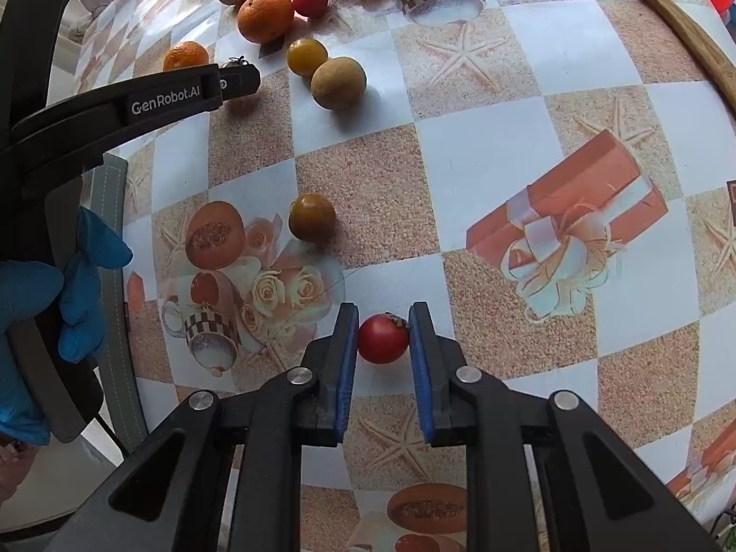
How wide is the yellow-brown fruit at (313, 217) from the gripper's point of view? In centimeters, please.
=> 2.3
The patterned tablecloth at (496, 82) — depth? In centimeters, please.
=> 14.0
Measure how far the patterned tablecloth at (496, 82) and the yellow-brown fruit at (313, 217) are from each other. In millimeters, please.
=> 108
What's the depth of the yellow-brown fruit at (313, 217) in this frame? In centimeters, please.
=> 14.0
